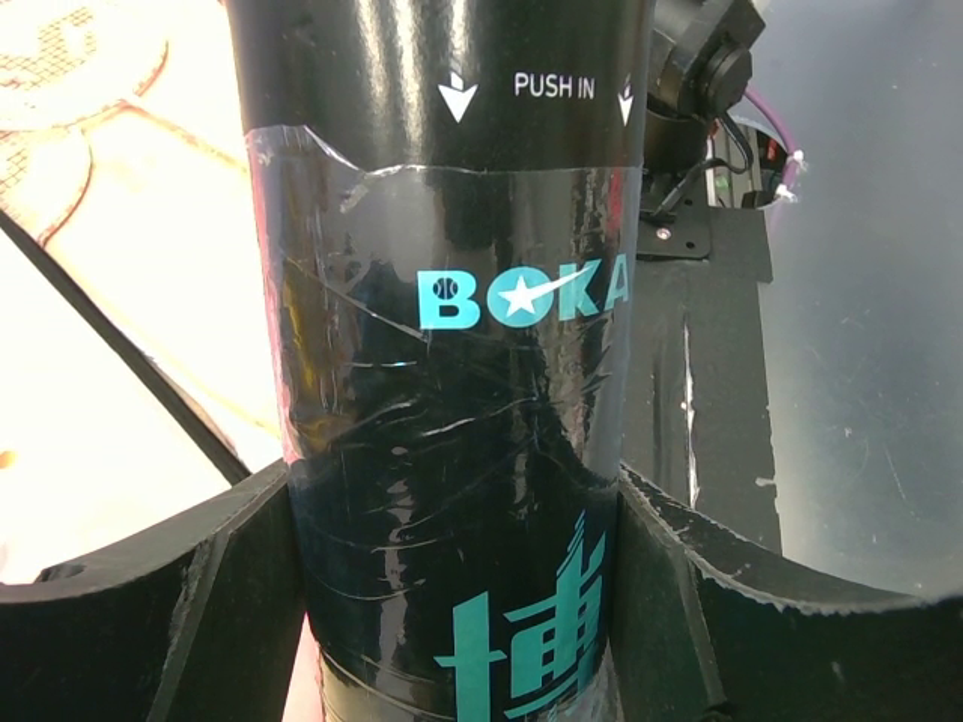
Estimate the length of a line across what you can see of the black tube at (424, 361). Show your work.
Actual size: about 5.5 cm
Opposite edges: (276, 361), (626, 361)
Apparent size = 626 - 276 = 350 px
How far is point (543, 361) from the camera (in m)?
0.082
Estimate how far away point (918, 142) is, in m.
0.462
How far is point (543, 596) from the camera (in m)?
0.093
